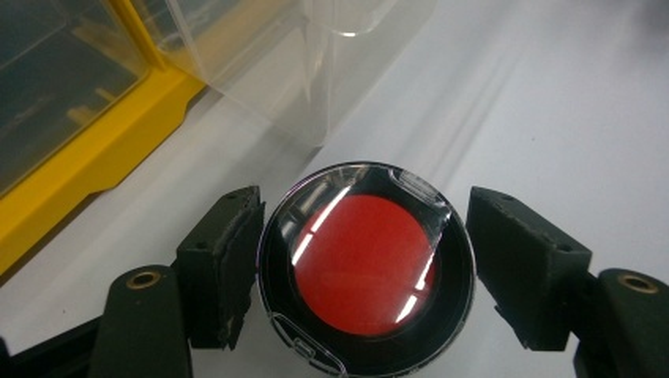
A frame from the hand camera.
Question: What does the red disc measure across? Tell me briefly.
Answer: The red disc: about 3.3 cm.

